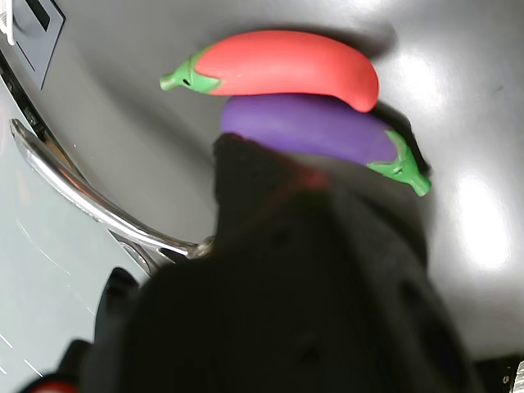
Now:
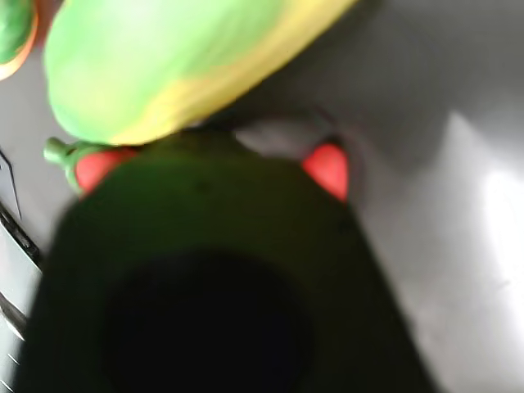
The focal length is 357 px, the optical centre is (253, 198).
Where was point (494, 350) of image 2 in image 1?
[500, 174]
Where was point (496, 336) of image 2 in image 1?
[501, 155]
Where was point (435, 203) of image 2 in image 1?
[456, 25]
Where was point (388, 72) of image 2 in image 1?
out of view
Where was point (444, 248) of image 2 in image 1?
[462, 58]
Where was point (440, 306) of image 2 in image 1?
[461, 113]
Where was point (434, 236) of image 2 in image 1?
[456, 47]
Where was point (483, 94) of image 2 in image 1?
out of view
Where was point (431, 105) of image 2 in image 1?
out of view
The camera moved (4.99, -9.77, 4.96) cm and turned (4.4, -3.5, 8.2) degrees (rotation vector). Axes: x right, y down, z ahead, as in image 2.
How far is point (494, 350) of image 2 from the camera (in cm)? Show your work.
Match in image 1: (500, 174)
Lens distortion: too large to triangulate
Depth ≈ 11.9 cm
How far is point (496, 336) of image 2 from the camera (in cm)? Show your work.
Match in image 1: (501, 155)
Lens distortion: too large to triangulate
Depth ≈ 11.3 cm
